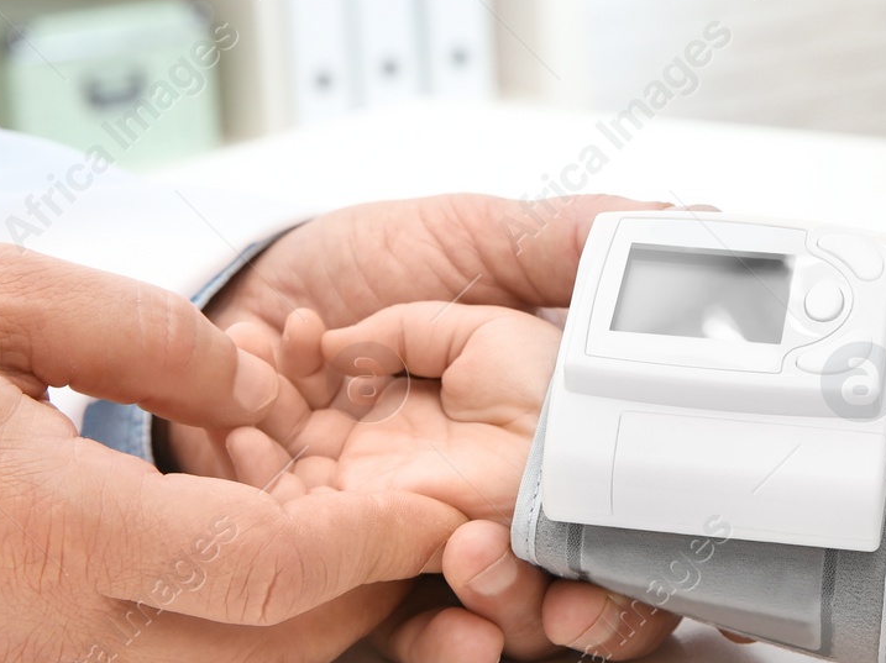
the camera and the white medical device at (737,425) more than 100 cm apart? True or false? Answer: False.
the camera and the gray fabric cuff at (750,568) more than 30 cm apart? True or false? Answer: True.
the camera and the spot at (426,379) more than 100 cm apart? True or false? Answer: False.
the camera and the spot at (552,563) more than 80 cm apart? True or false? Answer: False.
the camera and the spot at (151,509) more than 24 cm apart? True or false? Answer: True.
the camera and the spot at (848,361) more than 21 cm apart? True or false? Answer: True.
